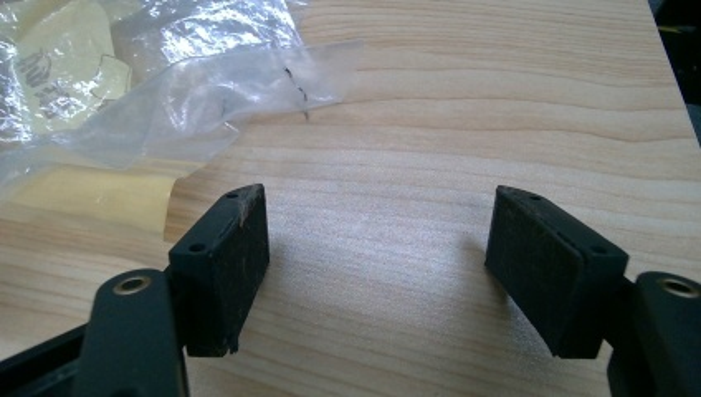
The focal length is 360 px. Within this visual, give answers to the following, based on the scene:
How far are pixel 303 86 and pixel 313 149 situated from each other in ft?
0.098

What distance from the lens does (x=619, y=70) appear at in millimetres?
148

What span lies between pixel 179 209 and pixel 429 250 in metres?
0.080

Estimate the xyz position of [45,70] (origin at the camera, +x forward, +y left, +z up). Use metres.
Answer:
(0.143, 0.122, 0.051)

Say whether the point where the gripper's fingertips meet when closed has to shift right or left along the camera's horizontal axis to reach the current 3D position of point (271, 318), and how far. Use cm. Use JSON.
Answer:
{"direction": "left", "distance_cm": 3.1}

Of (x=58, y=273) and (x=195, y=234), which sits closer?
(x=195, y=234)

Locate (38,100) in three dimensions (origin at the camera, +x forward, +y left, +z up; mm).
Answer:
(135, 118, 37)

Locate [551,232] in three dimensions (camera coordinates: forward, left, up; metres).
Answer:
(0.070, -0.039, -0.007)

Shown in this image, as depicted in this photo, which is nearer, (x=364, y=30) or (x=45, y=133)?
(x=45, y=133)

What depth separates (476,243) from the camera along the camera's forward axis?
112 mm

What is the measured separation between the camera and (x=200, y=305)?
6.6 centimetres

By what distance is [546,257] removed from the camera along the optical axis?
7.1cm

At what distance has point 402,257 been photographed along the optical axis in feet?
0.358

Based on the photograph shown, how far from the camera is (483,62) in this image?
0.148m

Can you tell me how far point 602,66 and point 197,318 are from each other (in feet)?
0.573

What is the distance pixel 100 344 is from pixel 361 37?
144mm

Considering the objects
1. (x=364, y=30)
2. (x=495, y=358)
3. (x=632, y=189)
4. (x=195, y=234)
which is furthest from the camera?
(x=364, y=30)

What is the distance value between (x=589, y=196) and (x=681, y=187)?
1.30 inches

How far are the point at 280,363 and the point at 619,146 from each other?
13.6 centimetres

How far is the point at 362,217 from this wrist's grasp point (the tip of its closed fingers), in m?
0.005

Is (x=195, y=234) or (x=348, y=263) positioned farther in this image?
(x=348, y=263)

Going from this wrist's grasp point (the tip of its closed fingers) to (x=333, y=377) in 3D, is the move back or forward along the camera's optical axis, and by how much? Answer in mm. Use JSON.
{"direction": "back", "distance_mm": 19}

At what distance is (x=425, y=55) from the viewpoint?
5.90 inches

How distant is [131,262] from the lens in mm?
106

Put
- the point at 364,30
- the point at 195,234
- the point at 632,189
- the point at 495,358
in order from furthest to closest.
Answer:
the point at 364,30 > the point at 632,189 > the point at 495,358 > the point at 195,234

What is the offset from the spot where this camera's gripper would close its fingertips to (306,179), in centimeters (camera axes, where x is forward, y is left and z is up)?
(0.9, 2.3, 1.3)

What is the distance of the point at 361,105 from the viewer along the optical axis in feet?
0.449
